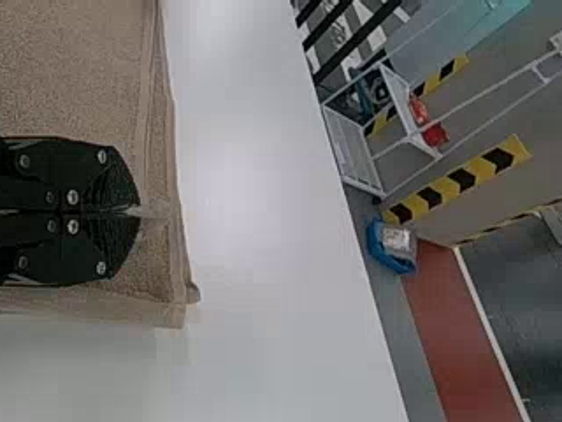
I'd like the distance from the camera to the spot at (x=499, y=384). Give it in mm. 2296 millimetres
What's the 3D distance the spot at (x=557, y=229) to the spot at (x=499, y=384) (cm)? 419.9 centimetres
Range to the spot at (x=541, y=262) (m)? 4.409 metres
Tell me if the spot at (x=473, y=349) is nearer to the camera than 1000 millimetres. Nope
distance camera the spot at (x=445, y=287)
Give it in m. 2.431 metres
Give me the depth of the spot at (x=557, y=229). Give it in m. 5.492 metres
